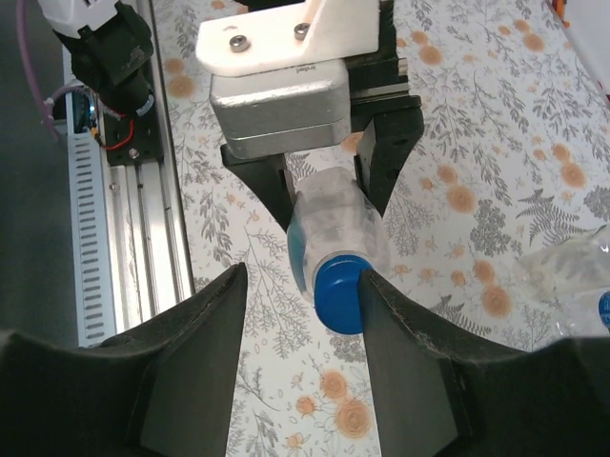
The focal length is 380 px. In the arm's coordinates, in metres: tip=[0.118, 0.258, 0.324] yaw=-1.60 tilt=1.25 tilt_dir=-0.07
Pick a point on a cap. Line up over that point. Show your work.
Cap: pixel (341, 293)
Spot straight below the gripper: (275, 340)
Gap right in the picture ≈ 0.019 m
Gap up in the picture ≈ -0.003 m
Picture right, in the arm's axes = (cos(yaw), sin(yaw)) = (cos(-1.60), sin(-1.60)) = (-0.029, -1.000)
Picture up, in the arm's axes = (-sin(yaw), cos(yaw)) = (1.000, -0.029)
Move = gap right * picture right + gap up * picture up = 0.019 * (-0.029, -1.000) + (-0.003) * (1.000, -0.029) = (-0.004, -0.019) m
Goal = tip + move = (0.118, 0.258) + (-0.004, -0.019) = (0.114, 0.239) m
Length of the move = sqrt((-0.004)^2 + (-0.019)^2) = 0.019 m
Lined up to begin with (within 0.02 m)? 0.019 < 0.02, so yes
